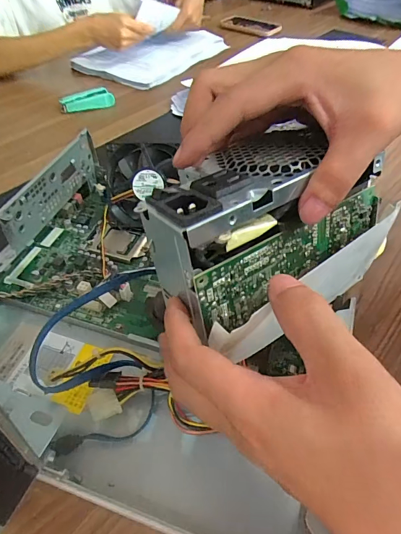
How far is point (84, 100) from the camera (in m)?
0.61
